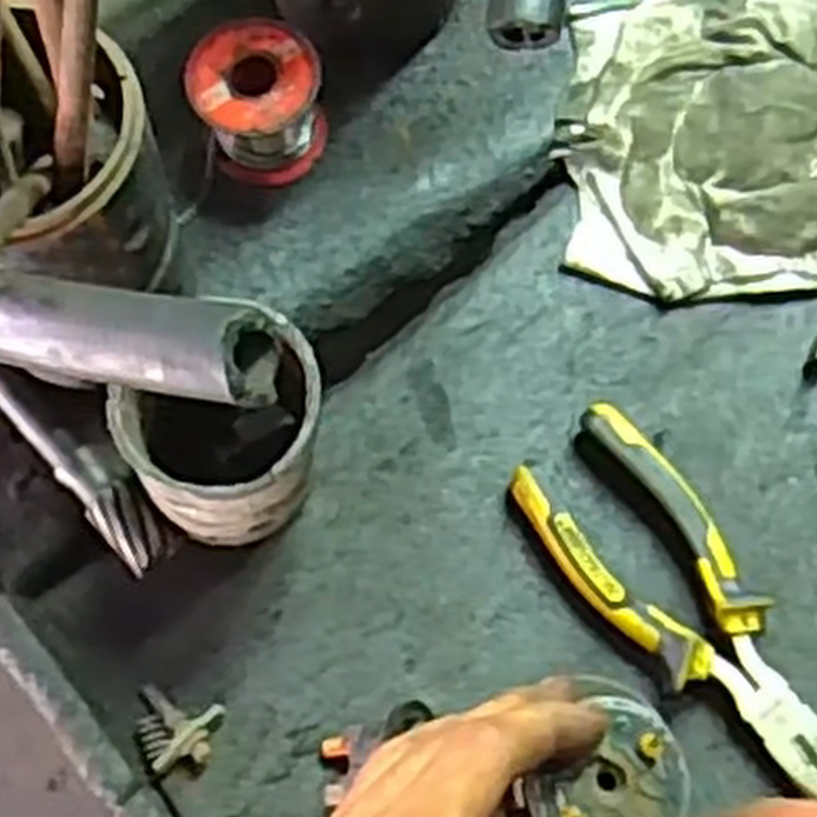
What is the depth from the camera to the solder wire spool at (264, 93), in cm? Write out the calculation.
Opposite edges: (254, 19), (254, 186)
Actual size across the line of sight ≈ 7.1 cm
Apparent size = 186 - 19 = 167 px
Focal length ≈ 1230 px
Depth = focal length × actual size / apparent size = 1230 × 7.1 / 167 = 52.3 cm
